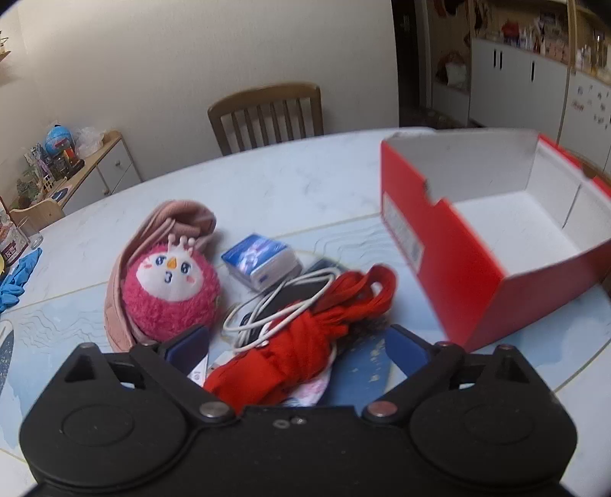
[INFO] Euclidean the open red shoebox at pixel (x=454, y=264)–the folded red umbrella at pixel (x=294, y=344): 5.1 inches
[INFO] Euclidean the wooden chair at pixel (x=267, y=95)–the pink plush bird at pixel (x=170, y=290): 39.3 inches
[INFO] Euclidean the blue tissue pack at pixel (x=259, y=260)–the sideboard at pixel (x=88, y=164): 37.8 inches
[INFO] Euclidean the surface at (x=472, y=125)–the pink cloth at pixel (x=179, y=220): 106.4 inches
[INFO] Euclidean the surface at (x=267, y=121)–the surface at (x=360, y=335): 42.2 inches
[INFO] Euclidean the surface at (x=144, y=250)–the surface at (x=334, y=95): 45.2 inches
